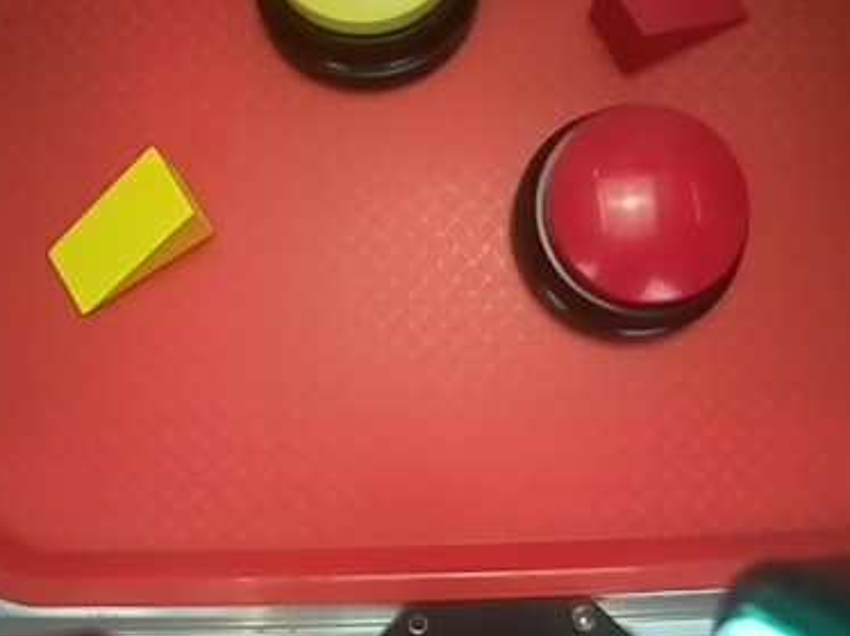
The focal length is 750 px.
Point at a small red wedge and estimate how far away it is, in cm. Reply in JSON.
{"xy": [667, 10], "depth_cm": 28.0}
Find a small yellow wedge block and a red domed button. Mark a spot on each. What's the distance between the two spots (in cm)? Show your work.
Small yellow wedge block: pixel (130, 230), depth ≈ 26.9 cm
Red domed button: pixel (637, 214), depth ≈ 25.6 cm
Offset across the image ≈ 18.0 cm
Depth offset = 26.9 - 25.6 = 1.3 cm
Distance = √(offset across the image² + depth offset²) = √(18.0² + 1.3²) = 18.0 cm
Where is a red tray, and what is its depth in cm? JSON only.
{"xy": [437, 494], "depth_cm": 28.4}
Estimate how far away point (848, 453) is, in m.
0.290
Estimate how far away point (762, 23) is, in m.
0.301
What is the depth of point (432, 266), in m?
0.289
